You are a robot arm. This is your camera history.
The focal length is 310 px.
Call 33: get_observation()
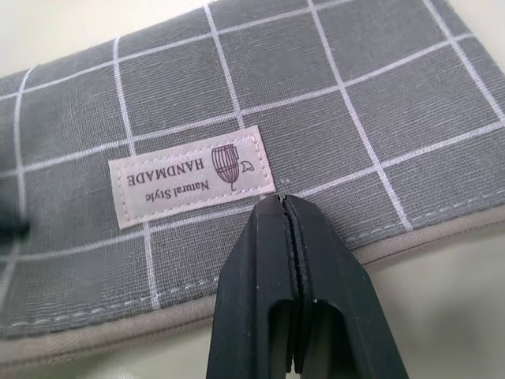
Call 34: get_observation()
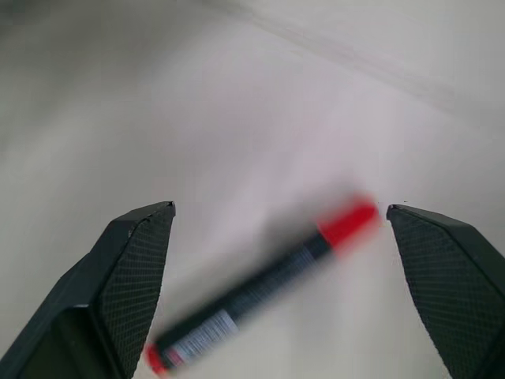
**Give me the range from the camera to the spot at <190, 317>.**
approx. 5.6 inches

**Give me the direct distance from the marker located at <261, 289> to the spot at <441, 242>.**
approx. 3.5 inches

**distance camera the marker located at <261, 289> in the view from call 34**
approx. 5.8 inches

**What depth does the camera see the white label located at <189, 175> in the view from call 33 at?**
approx. 4.1 inches

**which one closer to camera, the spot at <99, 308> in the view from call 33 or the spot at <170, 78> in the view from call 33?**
the spot at <99, 308> in the view from call 33

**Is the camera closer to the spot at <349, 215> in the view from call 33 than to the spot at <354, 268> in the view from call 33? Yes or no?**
no

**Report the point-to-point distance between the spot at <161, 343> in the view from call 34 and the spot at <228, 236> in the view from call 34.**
approx. 2.2 inches

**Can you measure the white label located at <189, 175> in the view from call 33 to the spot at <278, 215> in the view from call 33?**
approx. 1.6 inches

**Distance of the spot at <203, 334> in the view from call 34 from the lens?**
approx. 5.5 inches

